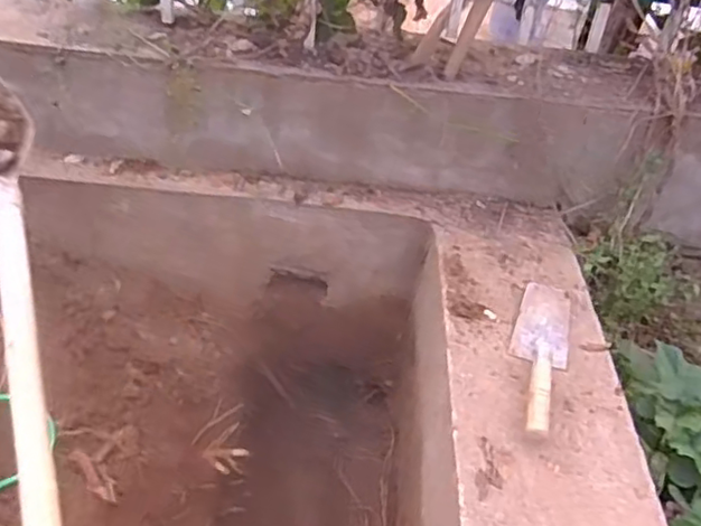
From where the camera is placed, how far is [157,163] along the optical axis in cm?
134.8

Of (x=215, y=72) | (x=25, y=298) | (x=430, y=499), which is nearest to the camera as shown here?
(x=25, y=298)

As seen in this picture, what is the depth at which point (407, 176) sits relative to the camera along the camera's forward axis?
136.1 cm

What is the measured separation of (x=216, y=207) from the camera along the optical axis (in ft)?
4.505

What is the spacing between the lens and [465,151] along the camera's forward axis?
132.2 cm

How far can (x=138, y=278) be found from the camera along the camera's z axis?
1.460 metres

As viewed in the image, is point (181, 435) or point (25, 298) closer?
point (25, 298)

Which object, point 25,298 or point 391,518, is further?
point 391,518

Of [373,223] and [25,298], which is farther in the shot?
[373,223]

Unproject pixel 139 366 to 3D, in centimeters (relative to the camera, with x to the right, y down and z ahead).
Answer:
(-39.9, 19.6, 131.2)

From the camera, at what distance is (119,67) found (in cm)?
121.8

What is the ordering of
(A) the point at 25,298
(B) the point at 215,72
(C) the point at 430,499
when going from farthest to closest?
1. (B) the point at 215,72
2. (C) the point at 430,499
3. (A) the point at 25,298

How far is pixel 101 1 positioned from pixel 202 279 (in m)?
0.569

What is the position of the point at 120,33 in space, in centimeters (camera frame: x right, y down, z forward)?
(-41.1, -41.1, 124.0)

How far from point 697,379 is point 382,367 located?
682 millimetres

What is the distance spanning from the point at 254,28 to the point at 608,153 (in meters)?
0.704

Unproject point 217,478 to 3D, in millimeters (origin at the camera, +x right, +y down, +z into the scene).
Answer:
(-254, 413, 1330)

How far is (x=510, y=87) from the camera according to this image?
4.239 ft

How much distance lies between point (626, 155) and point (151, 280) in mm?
977

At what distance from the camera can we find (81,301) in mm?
1360

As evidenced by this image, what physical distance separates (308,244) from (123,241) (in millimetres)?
381

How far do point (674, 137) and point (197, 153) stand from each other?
90.1cm

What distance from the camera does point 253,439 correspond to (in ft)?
5.419
